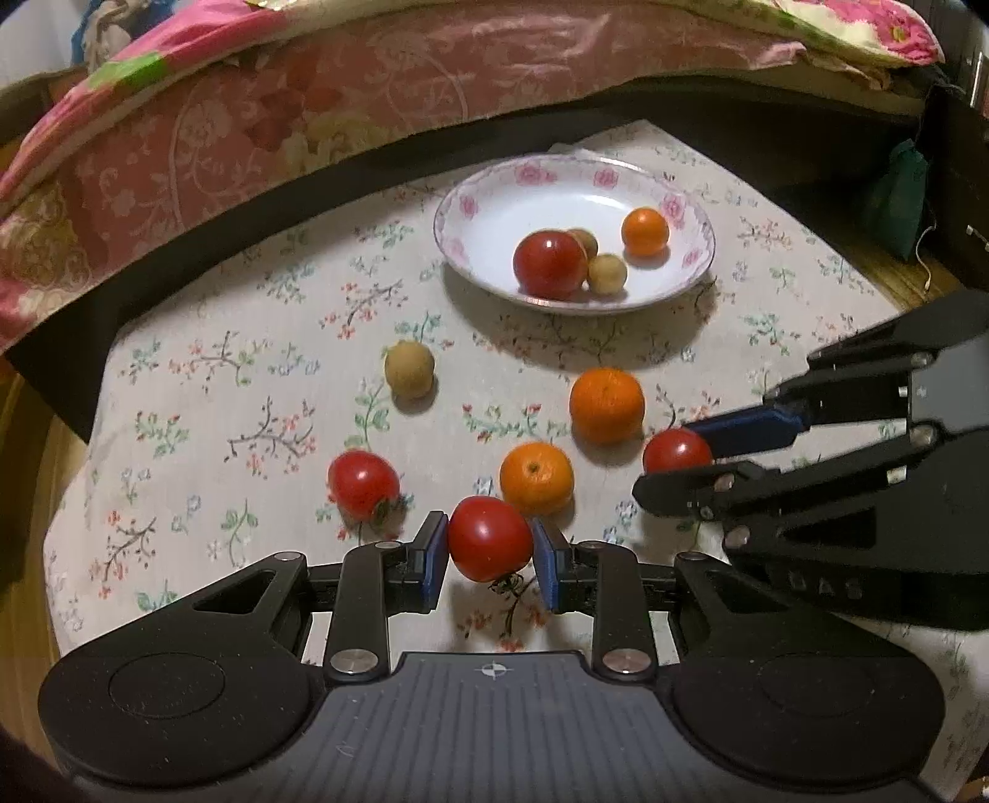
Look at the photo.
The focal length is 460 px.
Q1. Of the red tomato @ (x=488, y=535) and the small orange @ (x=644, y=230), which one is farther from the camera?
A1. The small orange.

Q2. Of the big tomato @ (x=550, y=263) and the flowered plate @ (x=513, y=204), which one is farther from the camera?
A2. The flowered plate.

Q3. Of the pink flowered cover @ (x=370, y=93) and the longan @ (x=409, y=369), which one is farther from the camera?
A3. The pink flowered cover.

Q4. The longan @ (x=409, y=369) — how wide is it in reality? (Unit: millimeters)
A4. Approximately 26 millimeters.

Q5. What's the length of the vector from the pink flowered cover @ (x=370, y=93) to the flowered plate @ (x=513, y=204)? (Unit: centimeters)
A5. I'd say 14.9 centimeters.

